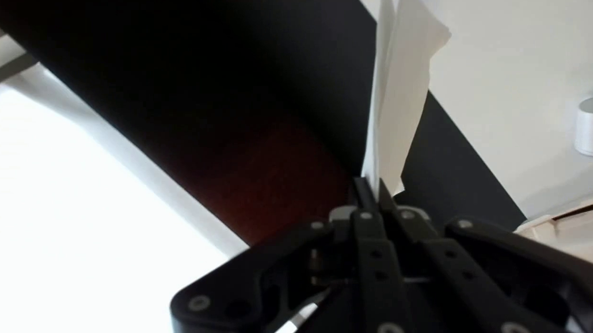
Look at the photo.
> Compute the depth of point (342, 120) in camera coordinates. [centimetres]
about 87.9 centimetres
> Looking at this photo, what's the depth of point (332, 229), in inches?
about 4.9 inches
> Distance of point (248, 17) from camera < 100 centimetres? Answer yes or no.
yes
